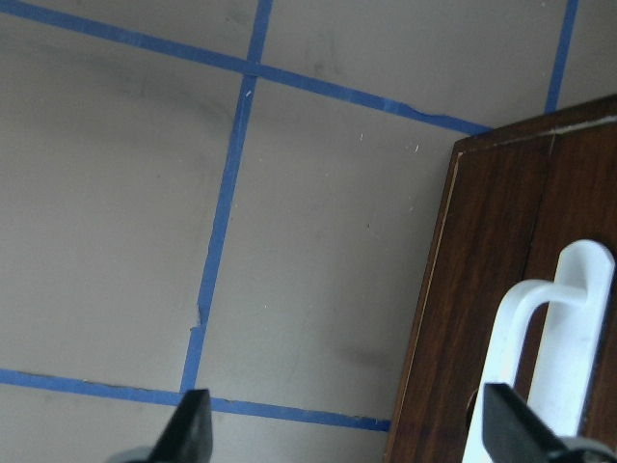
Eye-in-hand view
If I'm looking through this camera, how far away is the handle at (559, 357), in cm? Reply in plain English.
The handle at (559, 357) has a depth from the camera of 18.9 cm.
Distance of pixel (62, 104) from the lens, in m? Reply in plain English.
Pixel (62, 104) appears at a camera distance of 0.298 m.
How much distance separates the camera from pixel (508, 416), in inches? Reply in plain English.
The range from the camera to pixel (508, 416) is 5.0 in.
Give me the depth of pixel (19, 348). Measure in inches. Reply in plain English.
The camera is separated from pixel (19, 348) by 11.9 in.
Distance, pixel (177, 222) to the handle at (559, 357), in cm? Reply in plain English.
distance from pixel (177, 222) to the handle at (559, 357) is roughly 24.5 cm
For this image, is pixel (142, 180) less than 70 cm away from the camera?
yes
